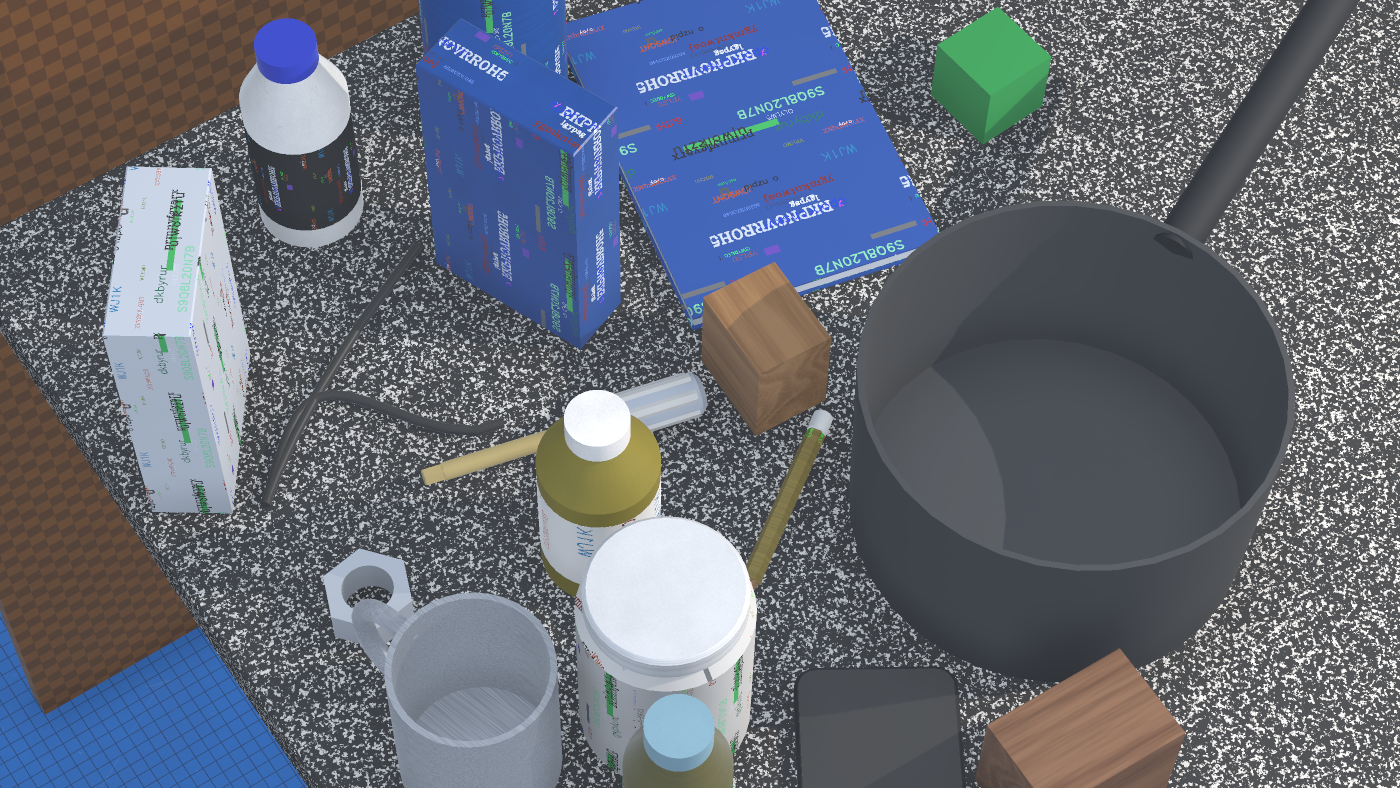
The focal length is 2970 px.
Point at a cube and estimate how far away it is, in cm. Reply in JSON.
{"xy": [990, 75], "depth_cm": 154.1}
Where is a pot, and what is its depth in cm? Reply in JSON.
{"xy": [1077, 414], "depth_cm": 147.7}
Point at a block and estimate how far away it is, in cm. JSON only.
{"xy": [765, 348], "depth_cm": 143.1}
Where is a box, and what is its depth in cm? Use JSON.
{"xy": [178, 338], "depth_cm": 131.2}
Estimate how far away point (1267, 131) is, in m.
1.423
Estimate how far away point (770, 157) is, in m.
1.550
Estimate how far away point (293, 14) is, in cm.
187.9
